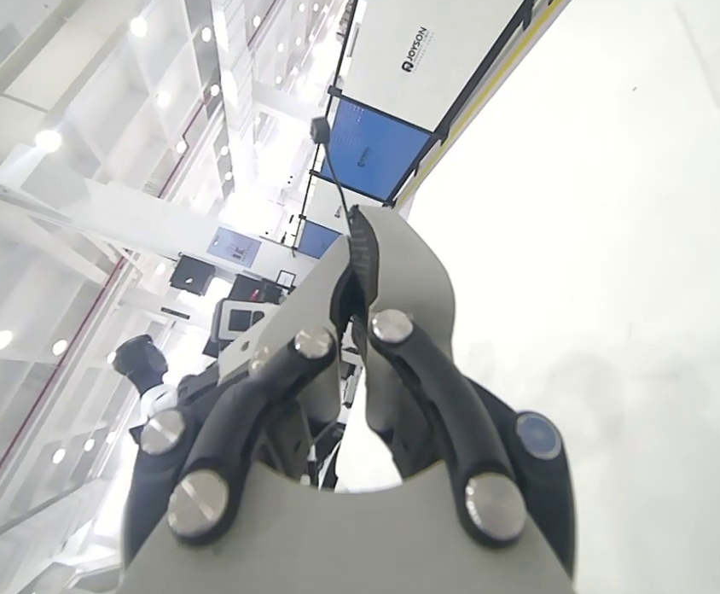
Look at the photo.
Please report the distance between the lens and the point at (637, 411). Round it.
Somewhere near 0.2 meters.
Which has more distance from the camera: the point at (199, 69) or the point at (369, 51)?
The more distant is the point at (199, 69).
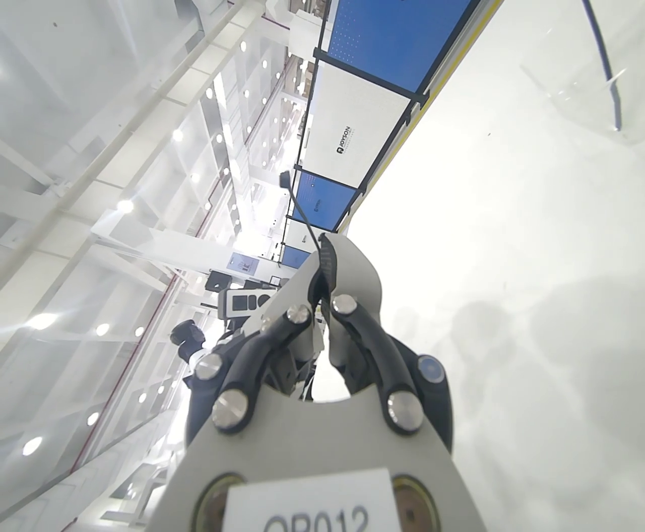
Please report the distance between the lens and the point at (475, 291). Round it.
Somewhere near 0.2 meters.
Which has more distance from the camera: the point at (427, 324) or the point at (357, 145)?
The more distant is the point at (357, 145).
